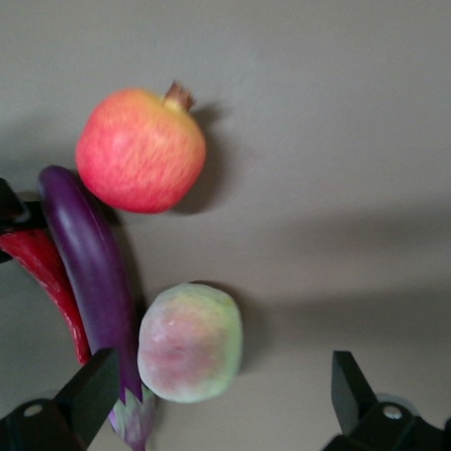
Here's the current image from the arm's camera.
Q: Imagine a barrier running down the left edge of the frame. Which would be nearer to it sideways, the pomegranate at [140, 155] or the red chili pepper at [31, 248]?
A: the red chili pepper
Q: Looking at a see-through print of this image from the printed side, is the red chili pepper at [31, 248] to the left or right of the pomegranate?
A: left
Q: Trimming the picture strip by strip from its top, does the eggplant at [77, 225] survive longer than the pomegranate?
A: yes
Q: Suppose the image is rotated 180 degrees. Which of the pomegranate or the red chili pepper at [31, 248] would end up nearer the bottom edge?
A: the pomegranate
